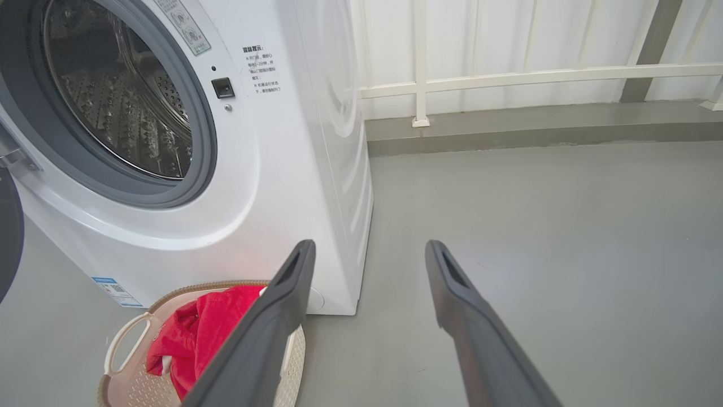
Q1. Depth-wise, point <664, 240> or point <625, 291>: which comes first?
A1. I'd say point <625, 291>.

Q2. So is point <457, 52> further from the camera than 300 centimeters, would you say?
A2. no

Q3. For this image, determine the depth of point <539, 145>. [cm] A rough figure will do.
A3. Point <539, 145> sits about 111 centimeters away.

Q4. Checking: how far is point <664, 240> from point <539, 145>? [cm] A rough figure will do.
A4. The distance is about 58 centimeters.

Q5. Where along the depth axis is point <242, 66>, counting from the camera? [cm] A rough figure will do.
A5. That's 30 centimeters.

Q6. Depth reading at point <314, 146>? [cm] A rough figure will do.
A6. That's 36 centimeters.

